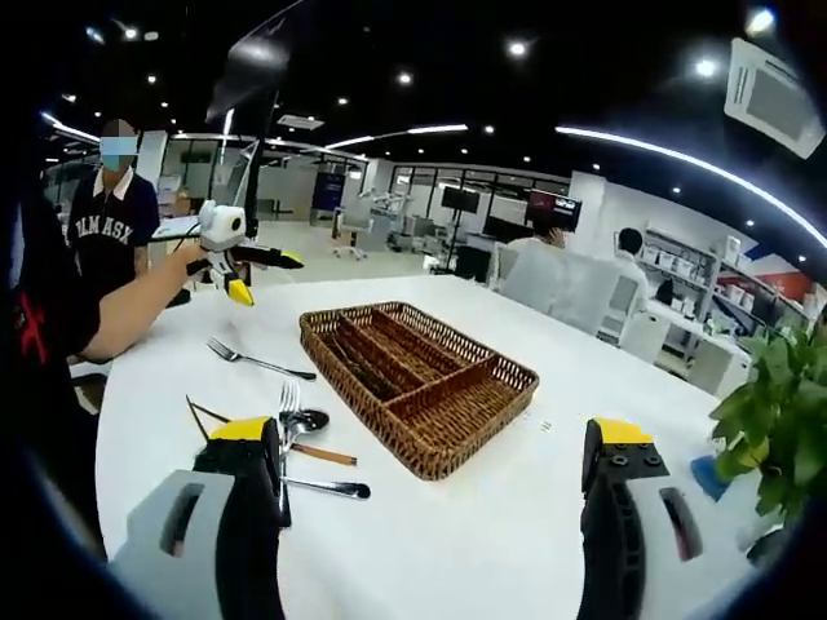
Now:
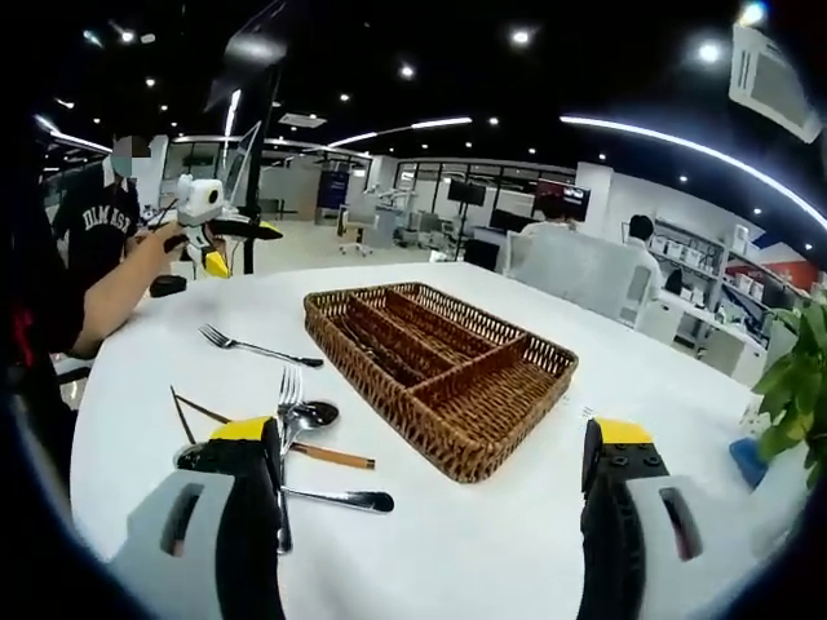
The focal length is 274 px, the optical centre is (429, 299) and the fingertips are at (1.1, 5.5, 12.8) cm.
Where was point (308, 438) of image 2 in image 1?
[304, 439]
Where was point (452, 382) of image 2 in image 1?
[423, 397]
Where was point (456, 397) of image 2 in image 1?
[427, 408]
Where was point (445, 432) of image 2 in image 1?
[411, 438]
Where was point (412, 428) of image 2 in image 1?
[387, 433]
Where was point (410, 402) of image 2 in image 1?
[384, 413]
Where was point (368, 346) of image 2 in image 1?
[355, 362]
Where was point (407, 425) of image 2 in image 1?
[383, 431]
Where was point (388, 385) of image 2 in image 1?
[368, 399]
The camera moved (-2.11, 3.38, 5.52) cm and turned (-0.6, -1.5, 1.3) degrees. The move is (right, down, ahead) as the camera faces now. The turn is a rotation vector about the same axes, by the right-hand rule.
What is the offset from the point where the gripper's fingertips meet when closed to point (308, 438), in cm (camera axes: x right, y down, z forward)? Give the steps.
Match in image 1: (304, 439)
Lens distortion: too large to triangulate
Depth by eye ≈ 21.2 cm
Right of the camera ≈ -11.2 cm
Down from the camera ≈ 12.8 cm
Offset = (right, down, depth) − fingertips = (-11.2, 12.8, 21.2) − (1.1, 5.5, 12.8) = (-12.3, 7.3, 8.4) cm
Would the fingertips close on that exact spot? no
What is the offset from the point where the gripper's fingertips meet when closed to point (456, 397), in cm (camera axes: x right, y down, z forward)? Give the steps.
Match in image 1: (427, 408)
Lens distortion: too large to triangulate
Depth by eye ≈ 30.1 cm
Right of the camera ≈ 3.2 cm
Down from the camera ≈ 11.3 cm
Offset = (right, down, depth) − fingertips = (3.2, 11.3, 30.1) − (1.1, 5.5, 12.8) = (2.1, 5.8, 17.3) cm
Would the fingertips close on that exact spot? no
